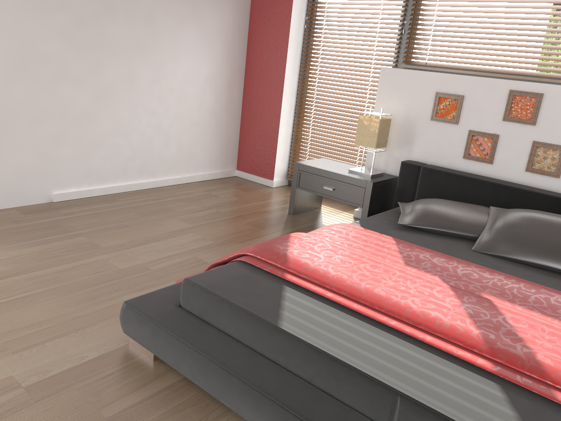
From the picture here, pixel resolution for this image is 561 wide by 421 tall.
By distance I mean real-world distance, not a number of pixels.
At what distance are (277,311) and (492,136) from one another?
2261mm

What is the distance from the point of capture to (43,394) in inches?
63.7

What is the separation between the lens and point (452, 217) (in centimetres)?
276

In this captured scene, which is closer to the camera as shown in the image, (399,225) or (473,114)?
(399,225)

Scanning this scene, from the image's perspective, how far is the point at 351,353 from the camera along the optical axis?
4.92ft

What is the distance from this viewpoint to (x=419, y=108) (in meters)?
3.54

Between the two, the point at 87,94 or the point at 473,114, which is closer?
the point at 473,114

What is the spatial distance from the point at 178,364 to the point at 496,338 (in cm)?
107

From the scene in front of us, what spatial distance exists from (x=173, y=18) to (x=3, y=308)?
8.86 feet

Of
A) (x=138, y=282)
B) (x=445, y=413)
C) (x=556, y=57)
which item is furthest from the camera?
(x=556, y=57)

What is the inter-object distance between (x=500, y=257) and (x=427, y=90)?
148 centimetres

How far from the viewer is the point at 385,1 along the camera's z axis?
393cm

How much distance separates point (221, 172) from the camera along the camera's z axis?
477 centimetres

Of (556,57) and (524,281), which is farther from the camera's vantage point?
(556,57)

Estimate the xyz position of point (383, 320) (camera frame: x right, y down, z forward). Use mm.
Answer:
(357, 382, 1681)

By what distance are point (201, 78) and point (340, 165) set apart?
1489 mm

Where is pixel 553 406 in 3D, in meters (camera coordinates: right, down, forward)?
(0.76, 0.55, 1.36)

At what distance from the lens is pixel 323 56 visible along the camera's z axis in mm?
4374

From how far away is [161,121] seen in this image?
4091 millimetres

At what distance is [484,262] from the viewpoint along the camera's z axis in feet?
7.93

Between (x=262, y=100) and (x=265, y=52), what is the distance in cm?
43

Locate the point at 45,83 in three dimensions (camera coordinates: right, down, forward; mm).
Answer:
(-1585, -854, 3273)

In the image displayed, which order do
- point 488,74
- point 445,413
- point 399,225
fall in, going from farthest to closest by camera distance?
1. point 488,74
2. point 399,225
3. point 445,413
